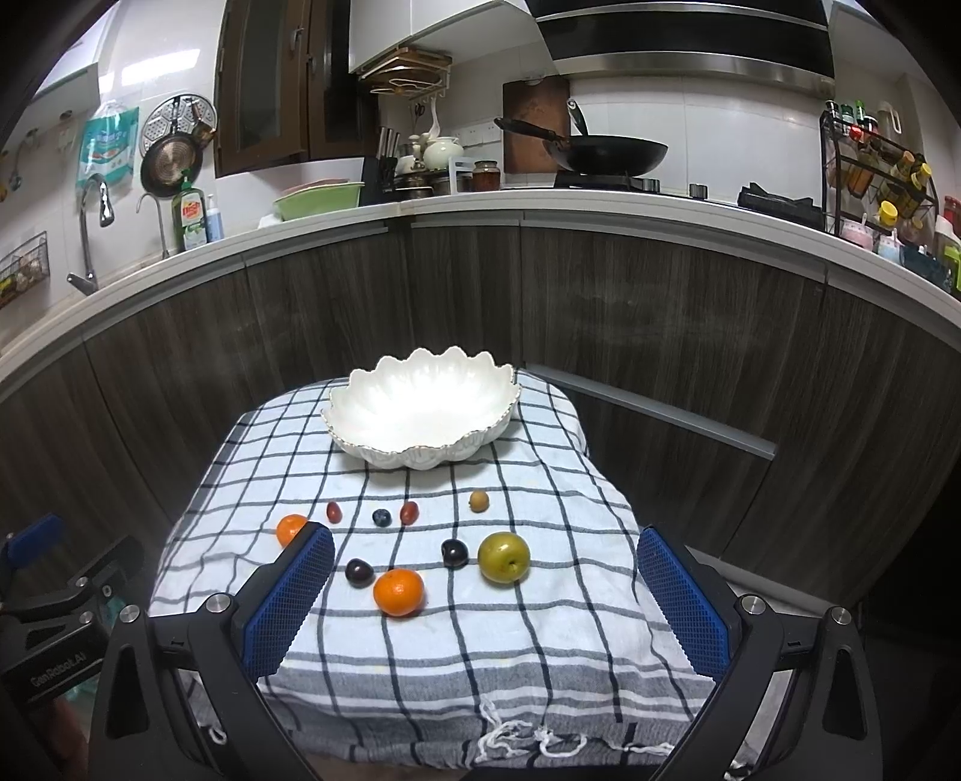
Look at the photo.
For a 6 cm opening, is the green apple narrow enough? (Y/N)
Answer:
Y
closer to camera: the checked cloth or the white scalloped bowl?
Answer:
checked cloth
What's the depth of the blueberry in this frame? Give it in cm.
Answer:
38.7
